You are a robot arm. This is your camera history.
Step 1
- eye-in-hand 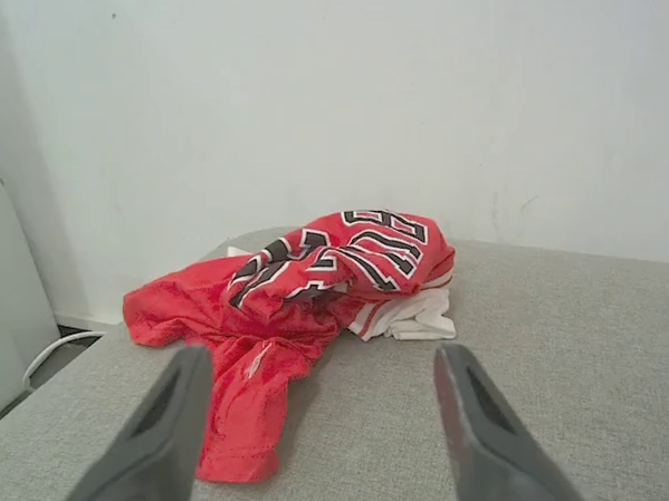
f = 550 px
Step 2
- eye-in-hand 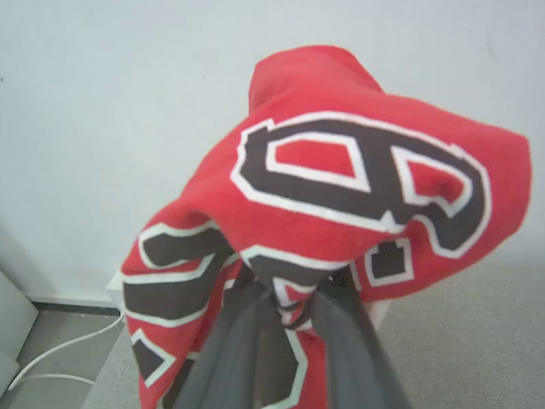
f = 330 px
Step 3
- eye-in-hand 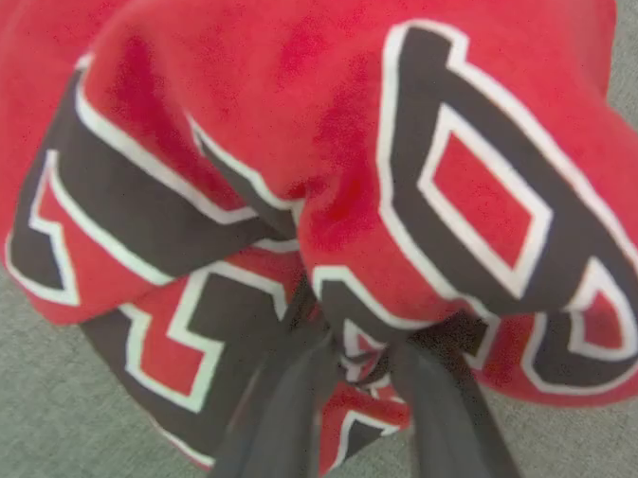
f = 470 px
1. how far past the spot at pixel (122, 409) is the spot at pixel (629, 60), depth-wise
0.050 meters.
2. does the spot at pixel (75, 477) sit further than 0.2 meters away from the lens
No.
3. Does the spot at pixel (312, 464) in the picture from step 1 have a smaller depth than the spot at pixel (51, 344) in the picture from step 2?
Yes.
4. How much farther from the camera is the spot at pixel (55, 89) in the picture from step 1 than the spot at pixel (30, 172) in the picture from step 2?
0.239 meters.
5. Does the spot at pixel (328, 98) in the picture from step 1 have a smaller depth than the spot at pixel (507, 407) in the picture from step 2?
No.
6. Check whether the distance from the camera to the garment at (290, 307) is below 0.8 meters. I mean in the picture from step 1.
Yes.
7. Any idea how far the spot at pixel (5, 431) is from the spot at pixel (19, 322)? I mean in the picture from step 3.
0.027 meters.
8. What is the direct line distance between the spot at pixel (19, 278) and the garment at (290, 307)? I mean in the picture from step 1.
0.826 meters.
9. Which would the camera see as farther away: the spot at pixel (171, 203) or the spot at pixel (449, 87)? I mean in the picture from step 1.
The spot at pixel (171, 203).
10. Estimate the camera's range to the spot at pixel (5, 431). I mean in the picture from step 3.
0.127 meters.
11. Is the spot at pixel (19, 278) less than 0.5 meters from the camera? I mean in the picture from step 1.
No.
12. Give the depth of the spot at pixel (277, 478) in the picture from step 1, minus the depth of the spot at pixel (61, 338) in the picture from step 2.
-0.567 meters.
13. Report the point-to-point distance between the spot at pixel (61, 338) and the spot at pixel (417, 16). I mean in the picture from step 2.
0.986 meters.
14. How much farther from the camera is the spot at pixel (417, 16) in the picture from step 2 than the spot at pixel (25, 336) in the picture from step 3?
0.208 meters.
